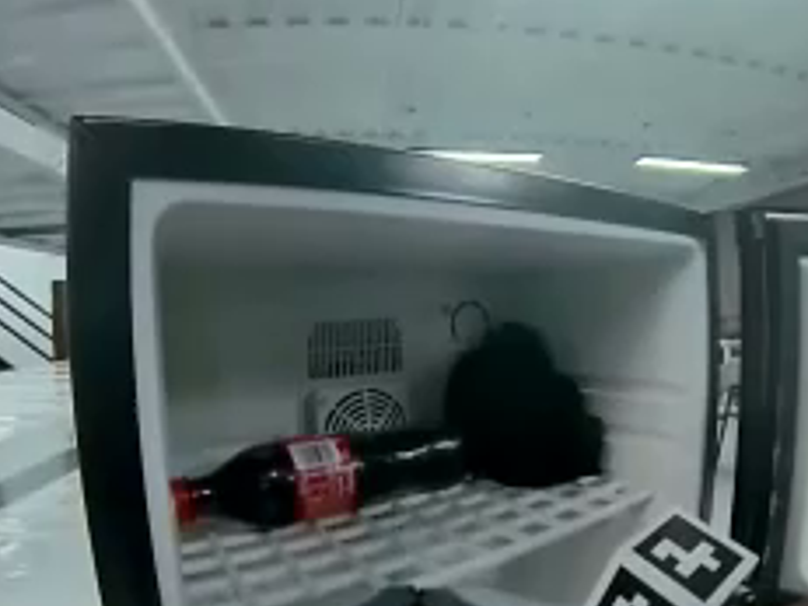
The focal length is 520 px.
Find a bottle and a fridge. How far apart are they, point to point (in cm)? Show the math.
Bottle: pixel (316, 474), depth ≈ 34.4 cm
Fridge: pixel (260, 288), depth ≈ 39.9 cm
Difference in the image plane ≈ 13.9 cm
Depth difference = 39.9 − 34.4 = 5.5 cm
Total distance = √(difference in the image plane² + depth difference²) = √(13.9² + 5.5²) = 14.9 cm
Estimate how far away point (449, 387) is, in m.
0.48
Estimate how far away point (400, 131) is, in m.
4.54
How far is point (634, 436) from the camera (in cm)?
41.6
